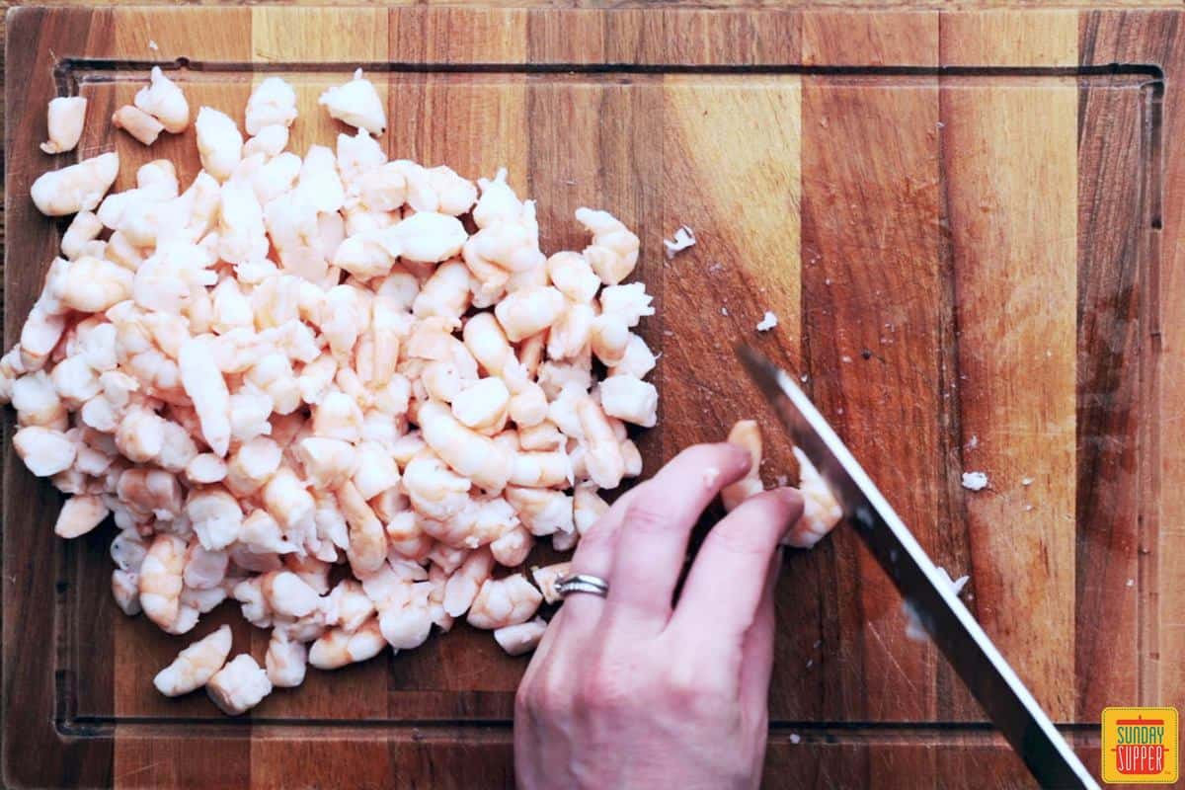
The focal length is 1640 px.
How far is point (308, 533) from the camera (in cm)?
67.7
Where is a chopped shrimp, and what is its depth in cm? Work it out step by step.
Location: (813, 507)
Edge pixels: (805, 453), (810, 547)
Size in the image = √((810 - 805)² + (547 - 453)²) = 94 px
Physical size ≈ 4.0 cm
Depth = focal length × physical size / size in the image = 1640 × 4.0 / 94 = 69.8 cm
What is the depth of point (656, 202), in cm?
70.4
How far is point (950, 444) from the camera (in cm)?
70.4
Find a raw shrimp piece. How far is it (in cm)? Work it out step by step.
Location: (206, 393)
Edge pixels: (191, 340), (224, 456)
Size in the image = √((224 - 191)² + (456 - 340)²) = 121 px
Physical size ≈ 4.8 cm
Depth = focal length × physical size / size in the image = 1640 × 4.8 / 121 = 65.1 cm
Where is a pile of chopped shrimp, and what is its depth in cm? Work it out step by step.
Location: (322, 386)
Edge pixels: (42, 296), (630, 476)
Size in the image = √((630 - 42)² + (476 - 296)²) = 615 px
Physical size ≈ 25.8 cm
Depth = focal length × physical size / size in the image = 1640 × 25.8 / 615 = 68.8 cm
